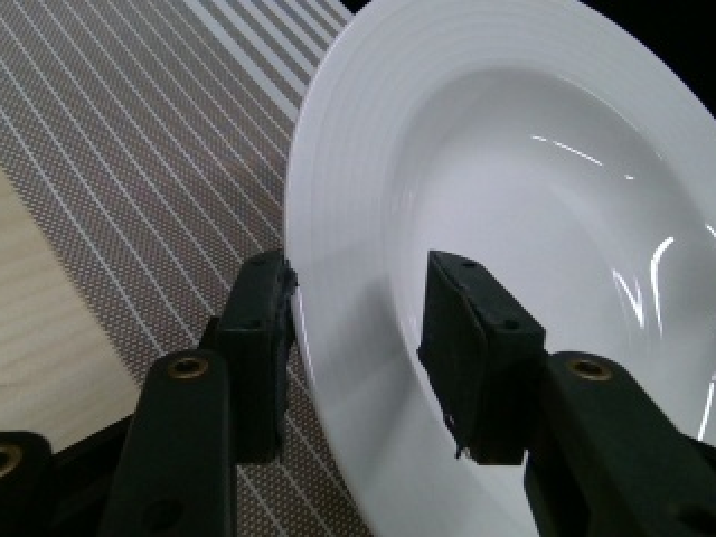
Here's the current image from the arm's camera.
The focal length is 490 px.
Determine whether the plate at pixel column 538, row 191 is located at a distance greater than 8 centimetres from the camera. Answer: yes
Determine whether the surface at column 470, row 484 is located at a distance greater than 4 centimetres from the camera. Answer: yes
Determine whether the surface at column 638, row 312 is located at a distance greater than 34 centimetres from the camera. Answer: no
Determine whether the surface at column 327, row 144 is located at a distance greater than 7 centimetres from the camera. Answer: yes
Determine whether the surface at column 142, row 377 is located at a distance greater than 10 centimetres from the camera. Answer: yes
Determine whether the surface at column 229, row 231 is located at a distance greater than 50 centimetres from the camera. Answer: no
